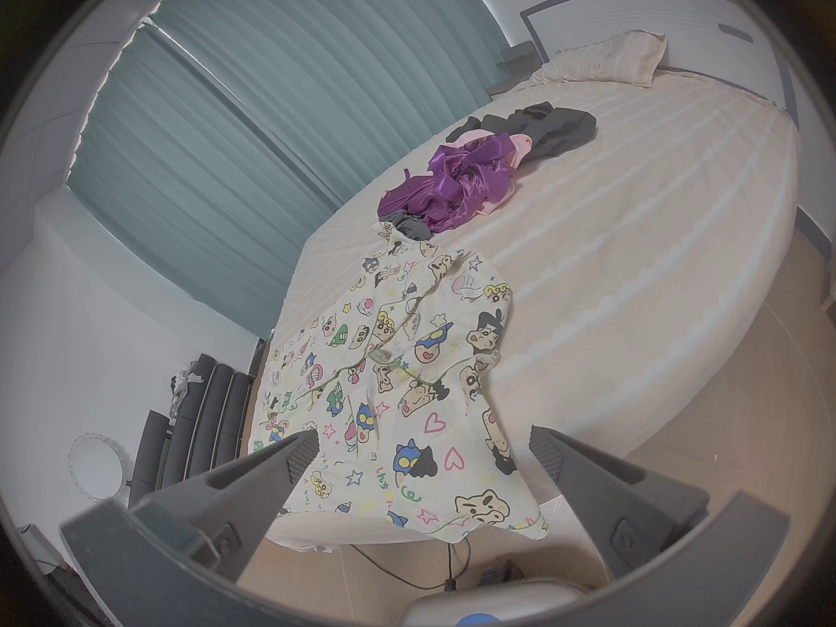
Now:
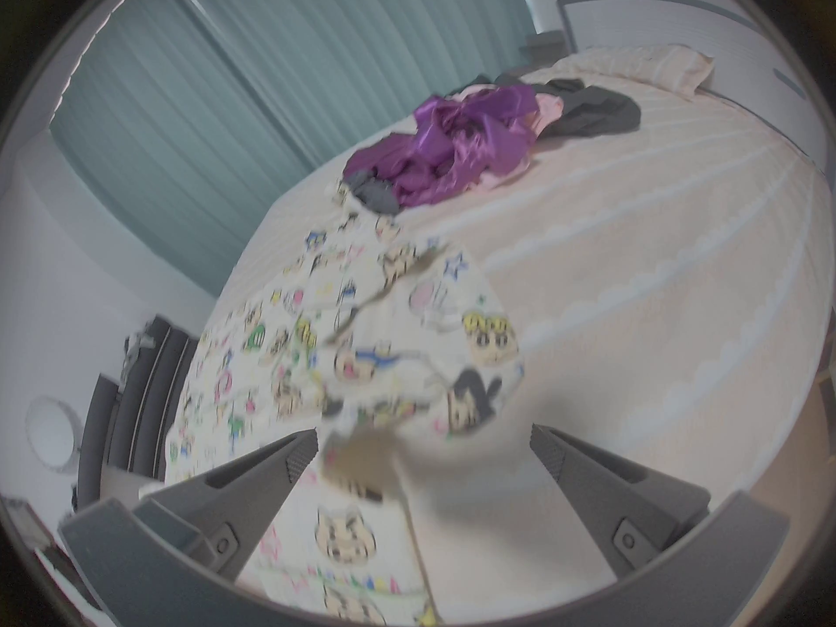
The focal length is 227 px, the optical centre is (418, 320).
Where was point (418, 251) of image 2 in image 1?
[452, 258]
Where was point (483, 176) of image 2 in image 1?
[484, 204]
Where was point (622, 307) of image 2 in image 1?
[572, 266]
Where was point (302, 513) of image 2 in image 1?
[405, 415]
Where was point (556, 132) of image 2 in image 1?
[531, 158]
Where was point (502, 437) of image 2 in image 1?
[514, 340]
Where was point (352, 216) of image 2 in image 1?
[397, 243]
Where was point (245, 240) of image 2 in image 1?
[280, 278]
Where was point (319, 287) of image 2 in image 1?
[386, 293]
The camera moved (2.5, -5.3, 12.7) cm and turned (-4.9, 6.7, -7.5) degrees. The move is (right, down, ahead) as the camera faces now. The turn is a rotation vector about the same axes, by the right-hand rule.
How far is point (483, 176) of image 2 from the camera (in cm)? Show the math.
Match in image 1: (484, 204)
Lens distortion: too large to triangulate
Estimated depth ≈ 24.1 cm
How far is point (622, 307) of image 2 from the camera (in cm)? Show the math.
Match in image 1: (572, 266)
Lens distortion: too large to triangulate
Estimated depth ≈ 11.8 cm
